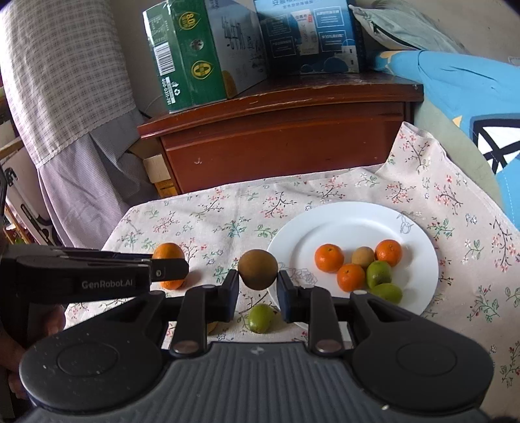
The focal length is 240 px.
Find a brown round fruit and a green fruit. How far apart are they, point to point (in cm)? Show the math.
Brown round fruit: at (257, 268), depth: about 13.8 cm
Green fruit: at (260, 318), depth: about 22.2 cm
Offset in the image plane: about 6.8 cm
Depth offset = 22.2 - 13.8 = 8.4 cm
Straight-line distance = sqrt(offset in the image plane^2 + depth offset^2) = sqrt(6.8^2 + 8.4^2) = 10.8 cm
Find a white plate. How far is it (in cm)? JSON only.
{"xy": [351, 221], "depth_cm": 31.6}
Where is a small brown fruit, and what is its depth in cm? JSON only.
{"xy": [363, 256], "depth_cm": 24.2}
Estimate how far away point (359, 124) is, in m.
0.351
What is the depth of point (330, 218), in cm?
32.6
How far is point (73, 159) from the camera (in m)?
0.491
